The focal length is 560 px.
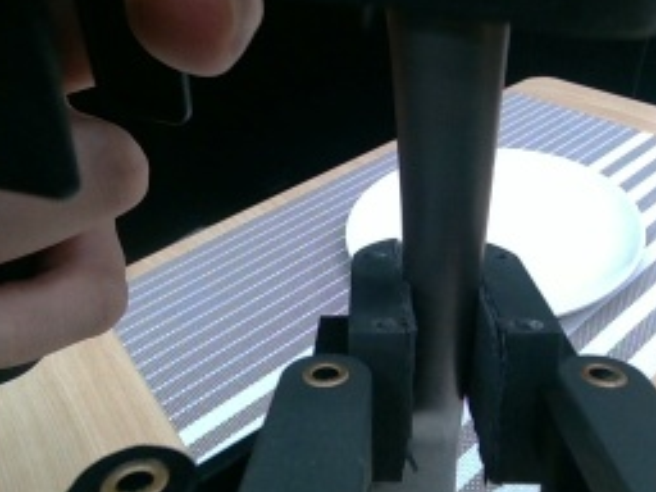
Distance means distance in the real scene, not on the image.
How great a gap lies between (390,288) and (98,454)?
0.903 ft

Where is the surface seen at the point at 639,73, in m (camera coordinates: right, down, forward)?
(0.764, -0.425, 1.295)

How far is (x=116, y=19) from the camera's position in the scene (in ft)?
0.365

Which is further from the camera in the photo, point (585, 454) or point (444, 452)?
point (444, 452)

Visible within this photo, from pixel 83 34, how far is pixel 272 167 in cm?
108.0

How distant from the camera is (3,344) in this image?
0.113 meters

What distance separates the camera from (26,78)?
0.077 meters

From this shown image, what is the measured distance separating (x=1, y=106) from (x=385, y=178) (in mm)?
380

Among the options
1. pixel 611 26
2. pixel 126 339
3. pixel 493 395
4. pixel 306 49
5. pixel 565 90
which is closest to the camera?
pixel 611 26

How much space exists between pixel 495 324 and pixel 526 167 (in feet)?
1.280

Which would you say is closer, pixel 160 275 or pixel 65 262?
pixel 65 262

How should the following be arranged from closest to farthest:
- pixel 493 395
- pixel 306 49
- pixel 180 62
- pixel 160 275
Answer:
pixel 493 395 → pixel 180 62 → pixel 160 275 → pixel 306 49

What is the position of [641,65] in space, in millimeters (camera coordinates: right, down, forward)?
(764, -440, 1283)

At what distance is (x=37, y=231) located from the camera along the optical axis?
0.109 metres

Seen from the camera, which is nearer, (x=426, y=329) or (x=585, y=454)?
(x=585, y=454)

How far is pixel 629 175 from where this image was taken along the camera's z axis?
0.426 metres

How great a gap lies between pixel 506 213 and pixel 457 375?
342 mm

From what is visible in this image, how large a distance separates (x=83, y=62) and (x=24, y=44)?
5.5 centimetres

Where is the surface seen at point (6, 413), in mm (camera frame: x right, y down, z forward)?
(-184, 97, 339)

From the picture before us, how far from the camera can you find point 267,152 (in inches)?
45.83

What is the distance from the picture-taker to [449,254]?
0.248 feet

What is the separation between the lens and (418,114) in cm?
6.5

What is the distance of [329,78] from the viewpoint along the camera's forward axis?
118.8cm
